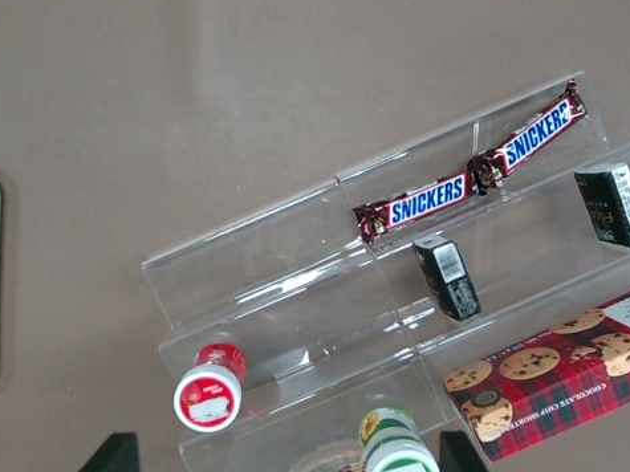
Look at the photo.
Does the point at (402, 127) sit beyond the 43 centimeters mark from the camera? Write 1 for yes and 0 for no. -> 1
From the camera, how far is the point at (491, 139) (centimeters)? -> 57.1 centimeters.
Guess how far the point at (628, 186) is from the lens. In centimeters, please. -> 44.9 centimeters.
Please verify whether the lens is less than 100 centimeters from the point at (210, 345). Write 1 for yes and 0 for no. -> 1
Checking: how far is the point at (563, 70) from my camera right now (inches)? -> 22.4 inches.
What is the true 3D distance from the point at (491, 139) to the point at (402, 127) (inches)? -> 3.8 inches.
